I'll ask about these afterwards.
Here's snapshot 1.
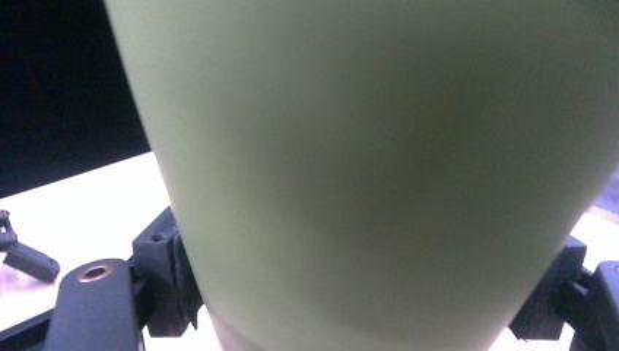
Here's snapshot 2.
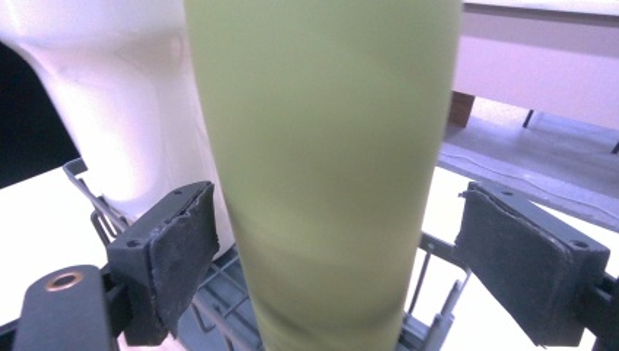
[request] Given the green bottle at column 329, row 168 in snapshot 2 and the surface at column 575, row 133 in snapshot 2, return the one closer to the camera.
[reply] The green bottle at column 329, row 168 in snapshot 2
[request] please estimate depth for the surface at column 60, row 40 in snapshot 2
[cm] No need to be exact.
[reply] Approx. 12 cm
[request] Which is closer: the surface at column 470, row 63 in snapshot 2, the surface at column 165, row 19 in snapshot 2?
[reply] The surface at column 165, row 19 in snapshot 2
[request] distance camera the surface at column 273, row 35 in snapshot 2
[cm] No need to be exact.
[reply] Approx. 6 cm
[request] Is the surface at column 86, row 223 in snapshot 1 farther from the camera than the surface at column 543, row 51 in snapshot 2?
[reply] No
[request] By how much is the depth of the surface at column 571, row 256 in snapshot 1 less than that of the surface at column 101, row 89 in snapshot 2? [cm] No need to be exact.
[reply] 7 cm
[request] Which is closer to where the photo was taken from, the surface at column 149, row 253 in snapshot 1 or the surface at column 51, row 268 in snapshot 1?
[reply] The surface at column 149, row 253 in snapshot 1
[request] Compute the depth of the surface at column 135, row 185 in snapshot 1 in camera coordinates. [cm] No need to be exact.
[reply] Approx. 40 cm
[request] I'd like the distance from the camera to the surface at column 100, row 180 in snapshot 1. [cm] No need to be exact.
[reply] Approx. 40 cm
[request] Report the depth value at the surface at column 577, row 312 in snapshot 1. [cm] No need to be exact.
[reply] Approx. 7 cm
